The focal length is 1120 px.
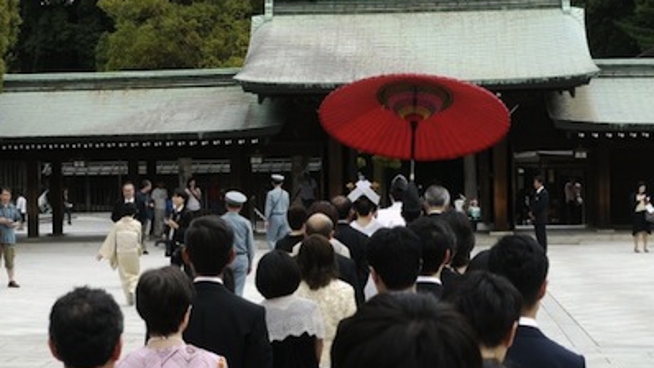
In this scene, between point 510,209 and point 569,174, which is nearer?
point 510,209

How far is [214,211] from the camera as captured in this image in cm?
2969

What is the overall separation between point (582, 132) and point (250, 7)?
15711mm

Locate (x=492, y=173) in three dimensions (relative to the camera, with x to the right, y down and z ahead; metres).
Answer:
(4.28, -0.28, 29.03)

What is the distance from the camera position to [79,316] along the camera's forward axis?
3417mm

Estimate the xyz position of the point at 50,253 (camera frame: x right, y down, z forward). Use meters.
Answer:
(-6.24, 1.57, 25.09)

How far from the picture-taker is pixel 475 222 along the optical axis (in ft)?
89.6

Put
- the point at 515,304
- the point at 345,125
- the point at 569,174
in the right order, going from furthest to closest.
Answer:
the point at 569,174
the point at 345,125
the point at 515,304

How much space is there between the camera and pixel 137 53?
127 ft

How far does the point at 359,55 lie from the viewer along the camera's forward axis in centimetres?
2962

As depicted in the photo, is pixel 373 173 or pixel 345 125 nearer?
pixel 345 125

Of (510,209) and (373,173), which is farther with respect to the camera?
(373,173)

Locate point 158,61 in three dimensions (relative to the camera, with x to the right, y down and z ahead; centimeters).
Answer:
(-590, -429, 3908)

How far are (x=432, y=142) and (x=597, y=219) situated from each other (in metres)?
20.2

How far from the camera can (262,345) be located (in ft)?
15.6

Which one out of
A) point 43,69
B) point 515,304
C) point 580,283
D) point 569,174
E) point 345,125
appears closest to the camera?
point 515,304

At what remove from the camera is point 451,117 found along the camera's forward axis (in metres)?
9.59

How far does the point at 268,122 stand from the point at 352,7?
5231 mm

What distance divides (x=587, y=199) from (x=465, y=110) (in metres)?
22.9

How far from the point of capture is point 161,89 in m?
31.4

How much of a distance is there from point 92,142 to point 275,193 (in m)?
12.7

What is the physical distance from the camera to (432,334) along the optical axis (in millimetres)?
2187

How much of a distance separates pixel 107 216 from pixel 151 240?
16545mm
